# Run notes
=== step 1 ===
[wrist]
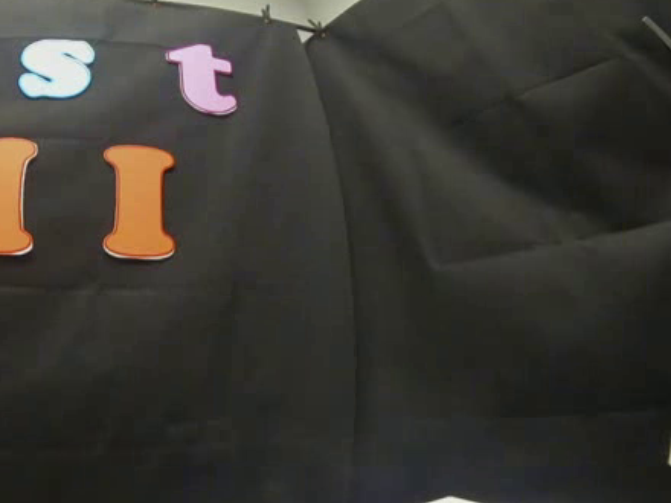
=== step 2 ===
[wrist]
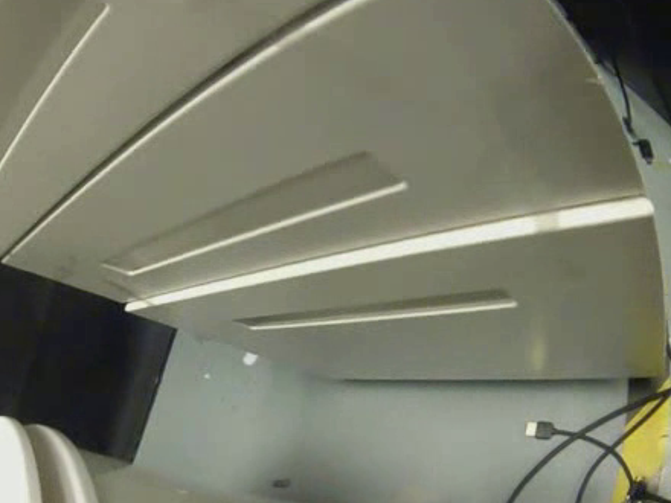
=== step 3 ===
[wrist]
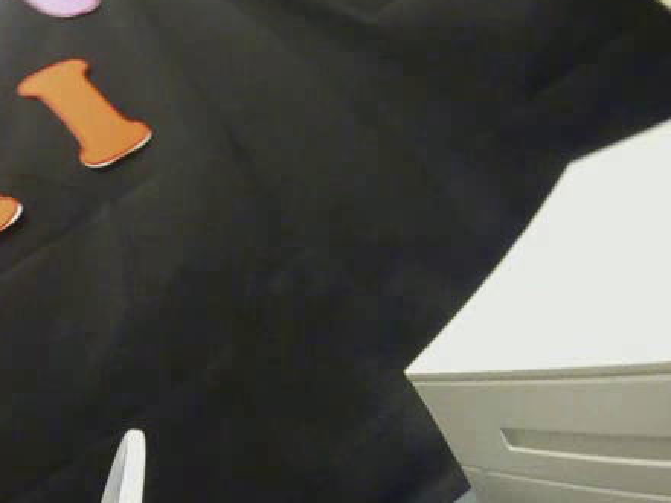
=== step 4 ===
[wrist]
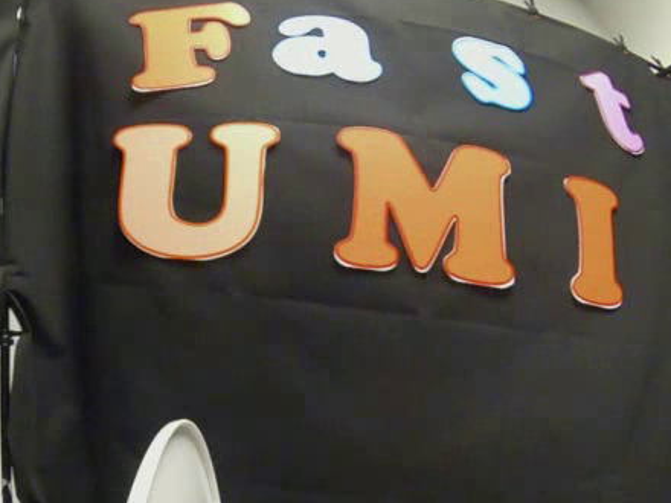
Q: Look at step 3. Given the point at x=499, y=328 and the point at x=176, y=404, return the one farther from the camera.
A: point at x=176, y=404
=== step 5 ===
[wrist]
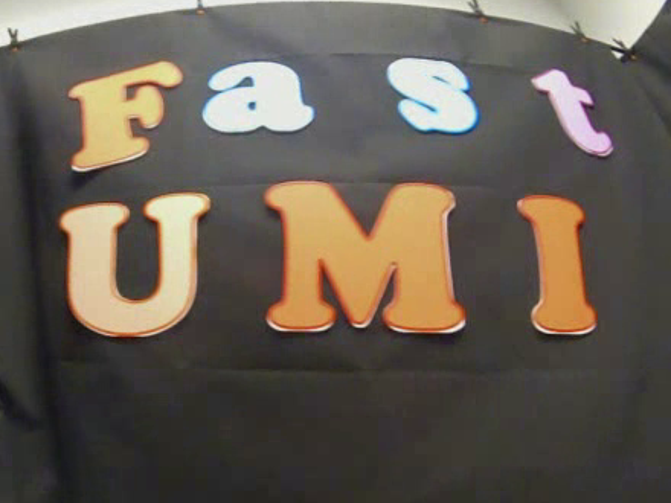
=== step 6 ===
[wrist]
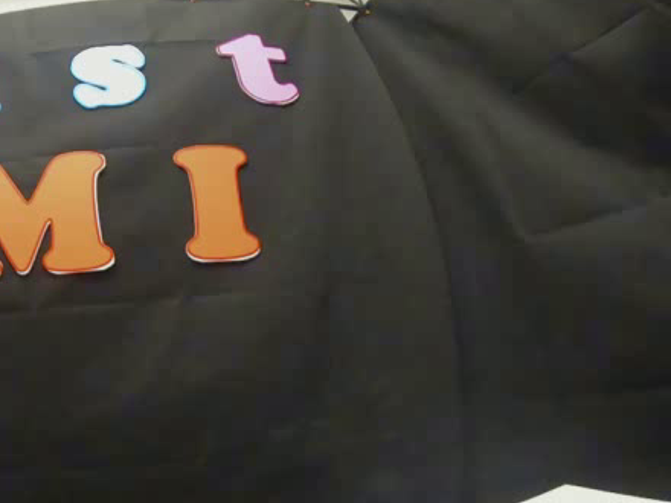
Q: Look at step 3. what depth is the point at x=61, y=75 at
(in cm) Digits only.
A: 93.4
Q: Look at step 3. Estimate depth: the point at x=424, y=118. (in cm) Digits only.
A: 119.7
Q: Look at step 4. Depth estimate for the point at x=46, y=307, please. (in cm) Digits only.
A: 94.2
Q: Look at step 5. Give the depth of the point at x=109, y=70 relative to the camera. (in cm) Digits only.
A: 119.2
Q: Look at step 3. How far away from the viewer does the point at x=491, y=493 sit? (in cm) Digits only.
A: 51.5
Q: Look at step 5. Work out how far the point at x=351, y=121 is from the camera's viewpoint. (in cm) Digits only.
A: 110.8
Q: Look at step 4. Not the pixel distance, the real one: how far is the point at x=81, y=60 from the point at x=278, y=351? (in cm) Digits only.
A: 95.9
